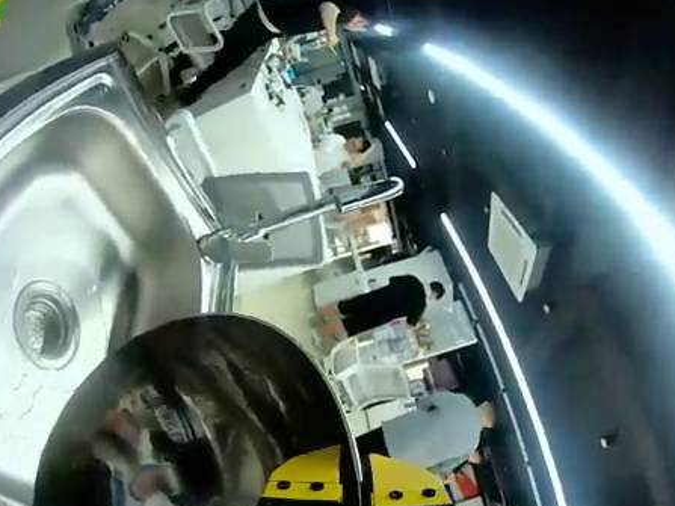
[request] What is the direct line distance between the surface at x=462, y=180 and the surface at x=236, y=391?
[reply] 450.5 centimetres
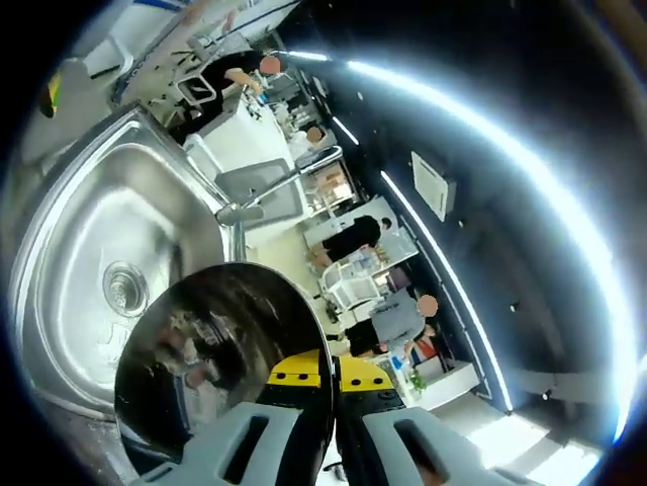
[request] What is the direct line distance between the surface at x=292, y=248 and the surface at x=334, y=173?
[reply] 268.4 centimetres
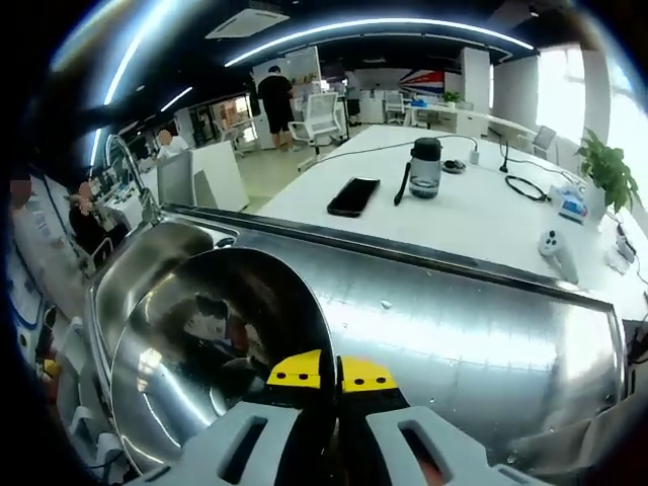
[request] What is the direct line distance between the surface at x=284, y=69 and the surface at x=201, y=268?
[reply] 470.3 centimetres
